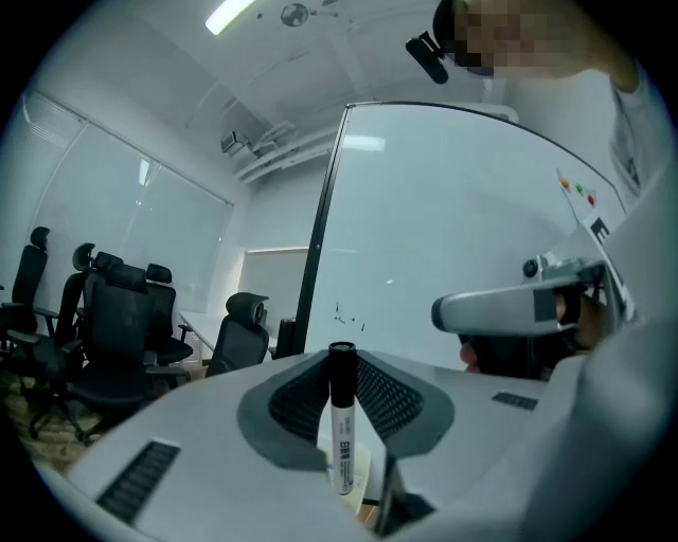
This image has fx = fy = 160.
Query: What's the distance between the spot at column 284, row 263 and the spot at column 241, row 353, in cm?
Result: Roughly 125 centimeters.
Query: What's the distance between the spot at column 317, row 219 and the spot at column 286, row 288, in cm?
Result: Roughly 160 centimeters.
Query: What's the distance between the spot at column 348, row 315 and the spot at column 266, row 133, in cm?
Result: Roughly 260 centimeters.
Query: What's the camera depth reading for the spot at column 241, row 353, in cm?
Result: Roughly 66 centimeters.
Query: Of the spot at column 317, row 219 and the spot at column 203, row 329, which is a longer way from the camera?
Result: The spot at column 203, row 329.
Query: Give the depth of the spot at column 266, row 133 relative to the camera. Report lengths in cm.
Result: Roughly 165 centimeters.
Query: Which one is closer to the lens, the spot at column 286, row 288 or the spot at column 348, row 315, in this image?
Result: The spot at column 348, row 315.
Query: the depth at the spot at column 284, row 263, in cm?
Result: Roughly 180 centimeters.
